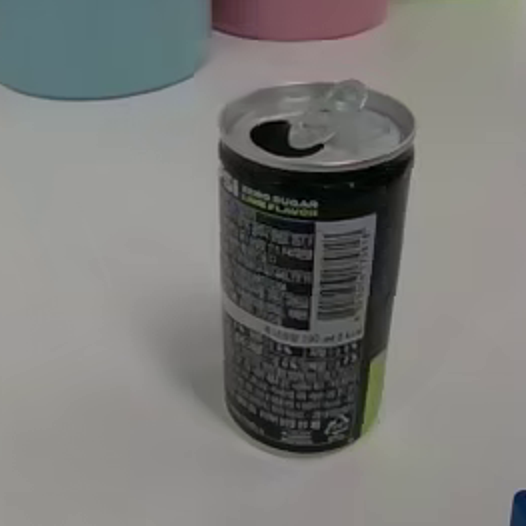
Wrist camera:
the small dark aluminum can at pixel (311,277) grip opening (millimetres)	50
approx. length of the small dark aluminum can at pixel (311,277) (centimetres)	11.2
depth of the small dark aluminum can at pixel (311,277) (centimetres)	20.7
